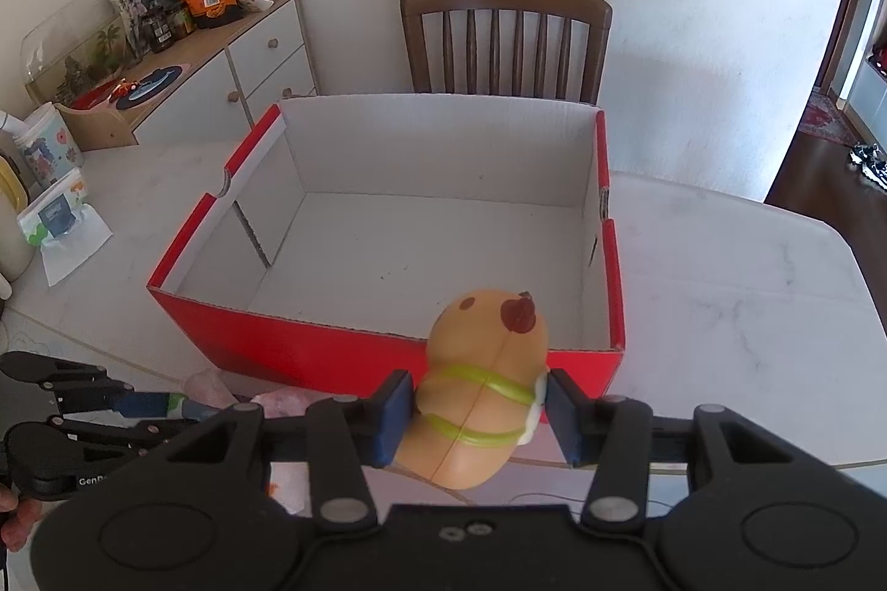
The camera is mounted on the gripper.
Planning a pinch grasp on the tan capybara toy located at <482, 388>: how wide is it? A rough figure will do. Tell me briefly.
Approximately 0.04 m.

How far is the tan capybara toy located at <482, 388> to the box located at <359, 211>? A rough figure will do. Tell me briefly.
It comes to 0.32 m.

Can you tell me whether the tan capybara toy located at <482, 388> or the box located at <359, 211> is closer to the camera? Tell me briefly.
The tan capybara toy is closest.

